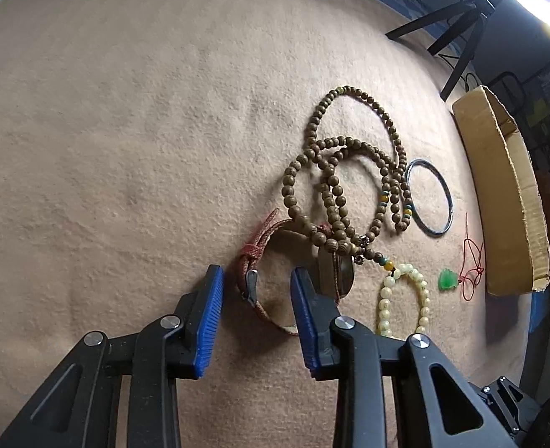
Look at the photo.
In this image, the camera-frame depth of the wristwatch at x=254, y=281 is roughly eleven centimetres.
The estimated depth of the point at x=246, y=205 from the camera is fourteen centimetres.
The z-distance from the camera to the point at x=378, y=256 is sixteen centimetres.
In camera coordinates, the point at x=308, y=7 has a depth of twenty-two centimetres.
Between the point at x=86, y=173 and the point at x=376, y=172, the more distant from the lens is the point at x=376, y=172.
